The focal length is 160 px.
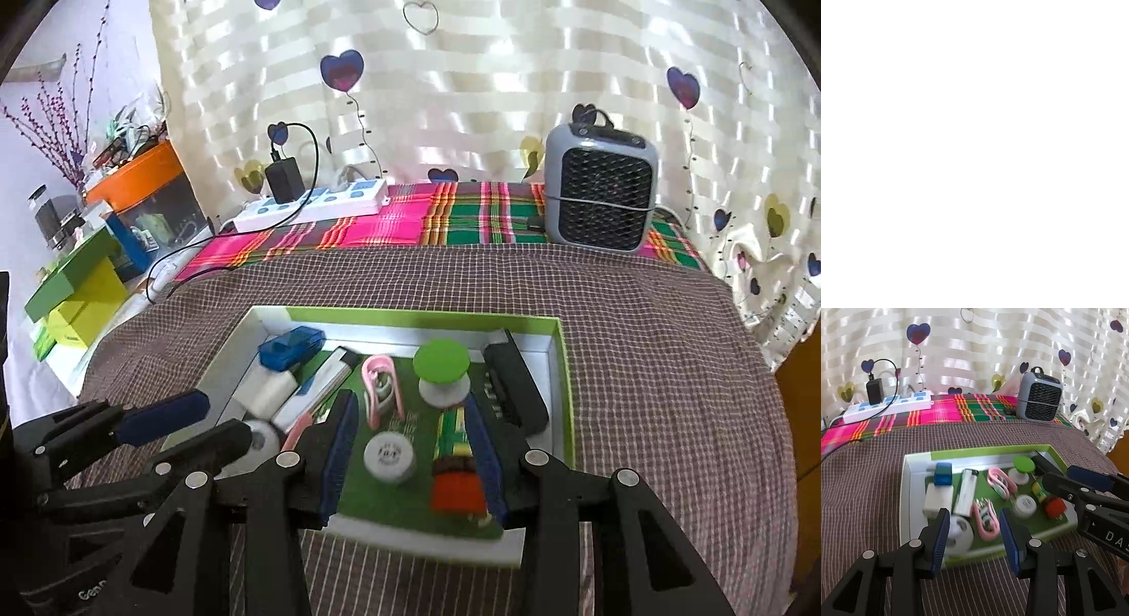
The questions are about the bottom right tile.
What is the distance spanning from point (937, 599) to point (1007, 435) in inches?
12.20

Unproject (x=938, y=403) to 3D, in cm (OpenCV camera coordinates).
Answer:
(-10.2, -16.4, 41.7)

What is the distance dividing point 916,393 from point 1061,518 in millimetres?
451

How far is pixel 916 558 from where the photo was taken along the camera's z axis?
65 mm

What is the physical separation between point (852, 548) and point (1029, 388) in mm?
430

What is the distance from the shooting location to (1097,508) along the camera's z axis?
7.1 cm

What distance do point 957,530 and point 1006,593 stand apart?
88mm

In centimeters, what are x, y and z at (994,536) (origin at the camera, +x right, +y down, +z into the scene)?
(2.0, 7.7, 15.3)

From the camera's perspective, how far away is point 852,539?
0.449 feet

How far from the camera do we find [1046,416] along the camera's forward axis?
36.8cm

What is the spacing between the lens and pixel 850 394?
0.364 meters

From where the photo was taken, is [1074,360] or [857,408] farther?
[1074,360]

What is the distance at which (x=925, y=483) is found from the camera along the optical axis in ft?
0.705

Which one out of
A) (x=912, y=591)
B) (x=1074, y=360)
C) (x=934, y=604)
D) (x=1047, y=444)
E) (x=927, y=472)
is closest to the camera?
(x=912, y=591)

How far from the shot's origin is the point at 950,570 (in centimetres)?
13.7

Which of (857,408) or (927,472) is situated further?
(857,408)

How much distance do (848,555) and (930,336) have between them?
0.482 m

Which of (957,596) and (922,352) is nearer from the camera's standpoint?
(957,596)

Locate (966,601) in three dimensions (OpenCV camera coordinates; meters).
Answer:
(-0.008, 0.138, 0.113)

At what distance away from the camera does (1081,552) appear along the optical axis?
0.195 ft

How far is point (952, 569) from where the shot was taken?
137mm

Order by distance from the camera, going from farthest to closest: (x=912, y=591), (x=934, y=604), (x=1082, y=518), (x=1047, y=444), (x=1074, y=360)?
(x=1074, y=360), (x=1047, y=444), (x=934, y=604), (x=1082, y=518), (x=912, y=591)

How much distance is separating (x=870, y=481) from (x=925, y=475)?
0.089m
